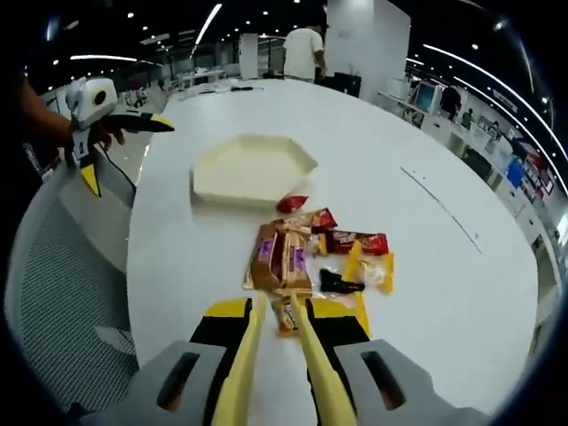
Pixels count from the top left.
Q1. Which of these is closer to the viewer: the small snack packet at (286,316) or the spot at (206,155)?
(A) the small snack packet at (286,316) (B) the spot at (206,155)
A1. (A) the small snack packet at (286,316)

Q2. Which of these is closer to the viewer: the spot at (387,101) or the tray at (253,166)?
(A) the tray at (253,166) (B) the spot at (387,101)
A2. (A) the tray at (253,166)

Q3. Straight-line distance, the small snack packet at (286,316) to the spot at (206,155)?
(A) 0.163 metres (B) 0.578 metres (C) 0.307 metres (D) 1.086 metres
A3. (C) 0.307 metres

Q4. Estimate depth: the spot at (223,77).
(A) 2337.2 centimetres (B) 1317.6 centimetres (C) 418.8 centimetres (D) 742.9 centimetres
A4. (C) 418.8 centimetres

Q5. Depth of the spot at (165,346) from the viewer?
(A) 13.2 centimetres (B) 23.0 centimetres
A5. (A) 13.2 centimetres

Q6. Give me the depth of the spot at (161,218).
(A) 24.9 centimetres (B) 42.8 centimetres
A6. (A) 24.9 centimetres

